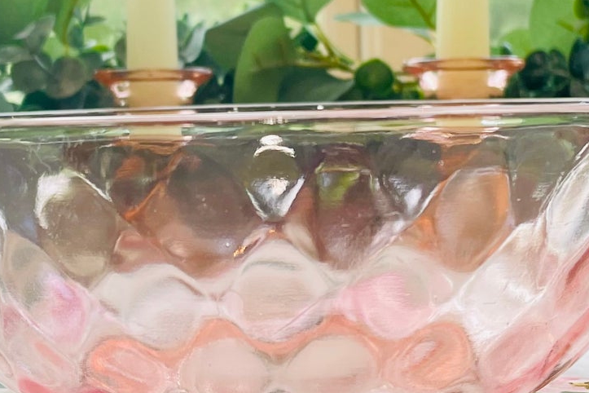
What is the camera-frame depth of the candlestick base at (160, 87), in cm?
47.4
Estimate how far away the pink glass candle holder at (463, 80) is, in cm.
42.0
